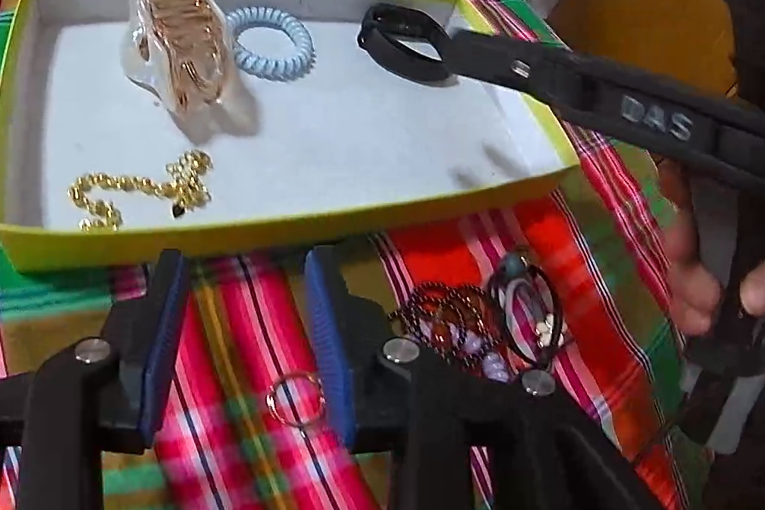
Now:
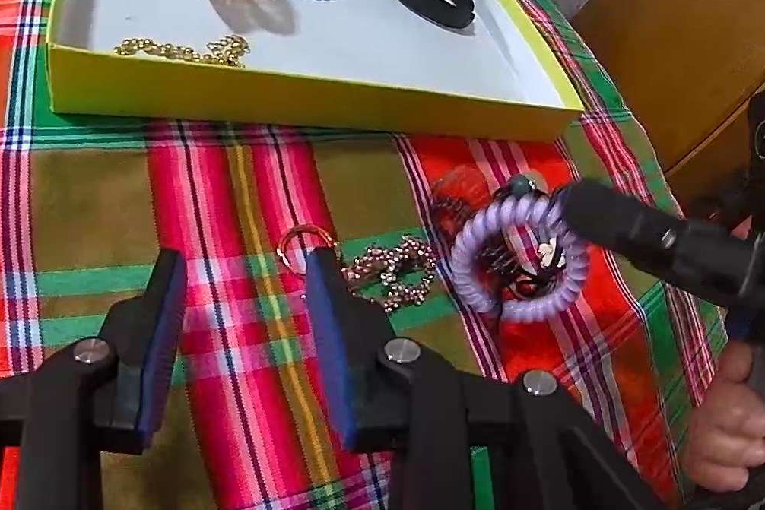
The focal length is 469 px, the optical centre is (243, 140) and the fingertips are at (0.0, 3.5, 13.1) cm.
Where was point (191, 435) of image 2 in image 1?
out of view
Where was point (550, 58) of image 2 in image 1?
[541, 107]
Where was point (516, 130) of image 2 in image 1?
[509, 198]
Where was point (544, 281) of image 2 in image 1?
[541, 363]
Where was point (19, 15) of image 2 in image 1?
out of view
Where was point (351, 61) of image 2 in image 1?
[323, 160]
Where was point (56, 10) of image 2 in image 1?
[2, 152]
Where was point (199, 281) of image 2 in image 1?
[182, 434]
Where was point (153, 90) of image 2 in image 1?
[109, 251]
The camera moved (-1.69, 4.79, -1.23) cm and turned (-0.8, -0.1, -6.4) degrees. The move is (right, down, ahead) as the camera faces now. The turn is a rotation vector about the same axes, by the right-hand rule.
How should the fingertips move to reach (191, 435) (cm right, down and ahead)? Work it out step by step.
In image 1: out of view, so can't triangulate
Depth ≈ 11.7 cm
Right of the camera ≈ -1.5 cm
Down from the camera ≈ 8.6 cm
Offset = (right, down, depth) − fingertips = (-1.5, 8.6, 11.7) − (0.0, 3.5, 13.1) = (-1.5, 5.1, -1.4) cm
If I closed now, would that point be between the fingertips? no
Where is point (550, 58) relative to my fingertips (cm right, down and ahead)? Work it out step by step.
In image 1: (541, 107)
Lens distortion: too large to triangulate
Depth ≈ 24.6 cm
Right of the camera ≈ 19.3 cm
Down from the camera ≈ -5.2 cm
Offset = (right, down, depth) − fingertips = (19.3, -5.2, 24.6) − (0.0, 3.5, 13.1) = (19.3, -8.7, 11.5) cm
If I closed now, would that point be between the fingertips? no
